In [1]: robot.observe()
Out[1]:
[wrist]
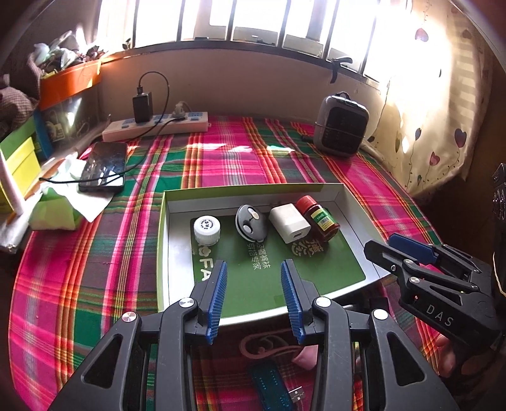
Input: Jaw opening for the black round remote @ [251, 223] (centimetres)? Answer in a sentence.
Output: From the image, the width of the black round remote @ [251, 223] is estimated at 4.0cm.
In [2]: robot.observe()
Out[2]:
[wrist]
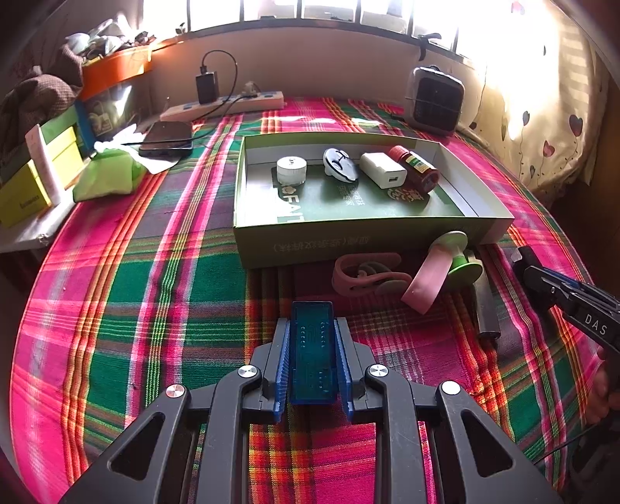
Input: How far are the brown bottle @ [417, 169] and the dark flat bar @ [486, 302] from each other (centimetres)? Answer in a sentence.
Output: The dark flat bar @ [486, 302] lies at a distance from the brown bottle @ [417, 169] of about 13.9cm.
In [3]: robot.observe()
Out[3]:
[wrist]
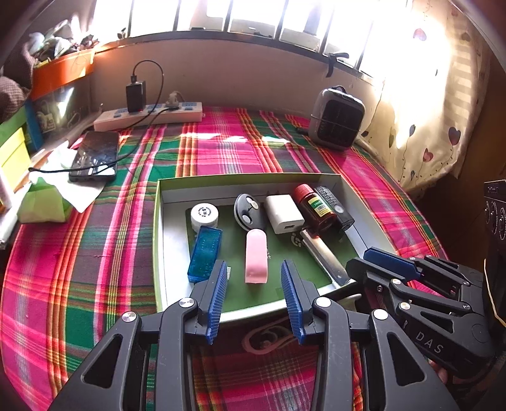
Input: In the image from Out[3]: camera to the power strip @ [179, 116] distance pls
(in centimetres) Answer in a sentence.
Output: The depth of the power strip @ [179, 116] is 34.5cm.
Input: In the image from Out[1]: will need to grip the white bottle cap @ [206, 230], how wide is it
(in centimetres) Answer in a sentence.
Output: The real-world width of the white bottle cap @ [206, 230] is close to 2.6cm.
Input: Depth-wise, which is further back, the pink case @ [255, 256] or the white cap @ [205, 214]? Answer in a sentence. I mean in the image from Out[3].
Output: For the pink case @ [255, 256] versus the white cap @ [205, 214], the deeper object is the white cap.
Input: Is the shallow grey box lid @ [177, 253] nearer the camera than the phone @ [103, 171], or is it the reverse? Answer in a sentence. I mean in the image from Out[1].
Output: Between the shallow grey box lid @ [177, 253] and the phone @ [103, 171], the one more in the foreground is the shallow grey box lid.
